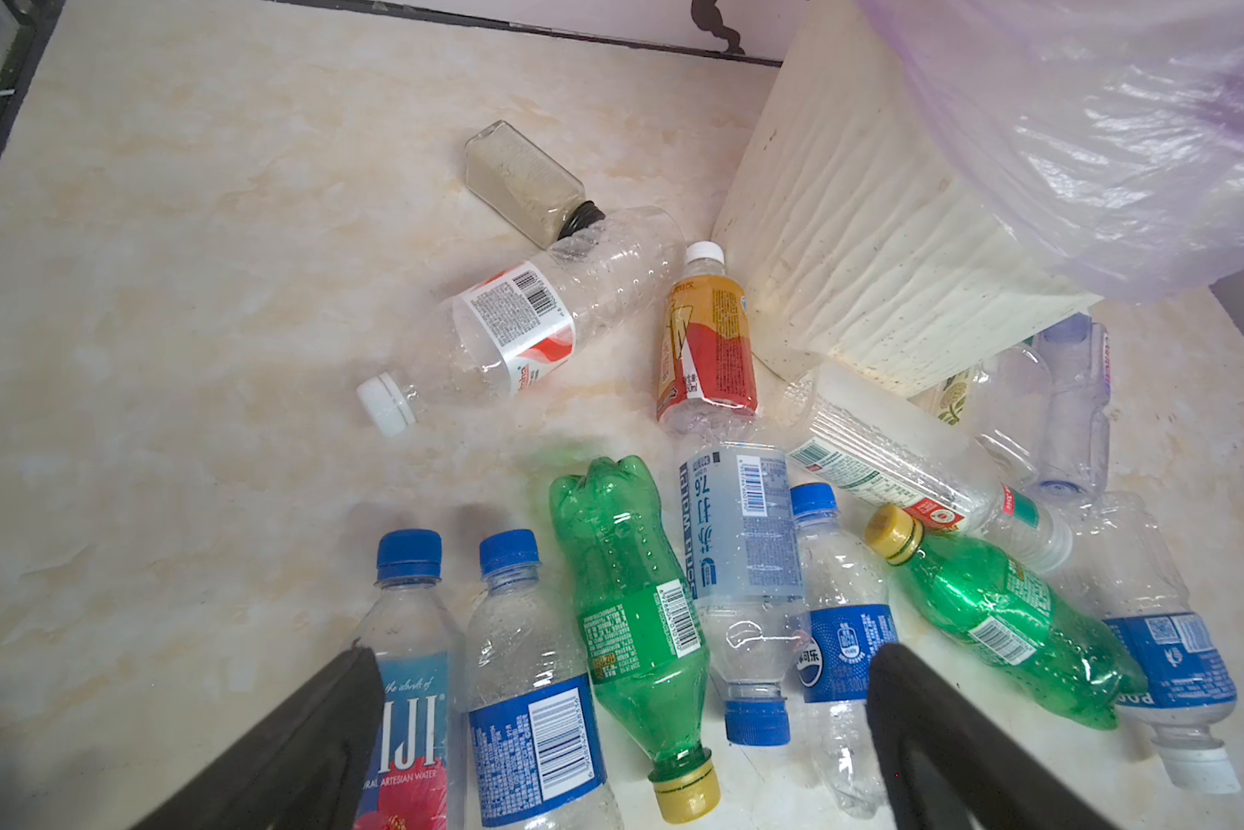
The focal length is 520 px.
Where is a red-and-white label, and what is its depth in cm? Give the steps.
Pixel: (515, 305)
Edge pixels: (493, 341), (563, 303)
Size in the image = sqrt((563 - 493)**2 + (341 - 303)**2) = 80 px
Actual size ~ 4.6 cm
Depth = focal length * actual size / size in the image = 520 * 4.6 / 80 = 29.9 cm
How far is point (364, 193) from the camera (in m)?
0.375
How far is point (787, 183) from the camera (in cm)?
30.9
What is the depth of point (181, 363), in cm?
29.8
